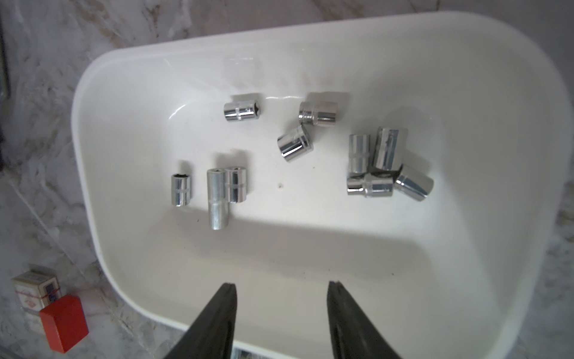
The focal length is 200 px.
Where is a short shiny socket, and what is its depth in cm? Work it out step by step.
Location: (242, 110)
Endpoints: (224, 113), (259, 108)
Span in the image = √((259 - 224)² + (113 - 108)²) = 35 px
True span ≈ 2.8 cm
Distance from the camera = focal length × true span / span in the image = 200 × 2.8 / 35 = 16.0 cm
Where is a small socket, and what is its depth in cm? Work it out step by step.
Location: (236, 182)
Endpoints: (236, 166), (236, 202)
Span in the image = 202 - 166 = 36 px
True span ≈ 2.8 cm
Distance from the camera = focal length × true span / span in the image = 200 × 2.8 / 36 = 15.6 cm
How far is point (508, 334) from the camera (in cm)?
8.6
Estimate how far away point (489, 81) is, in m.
0.087
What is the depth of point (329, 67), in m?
0.124
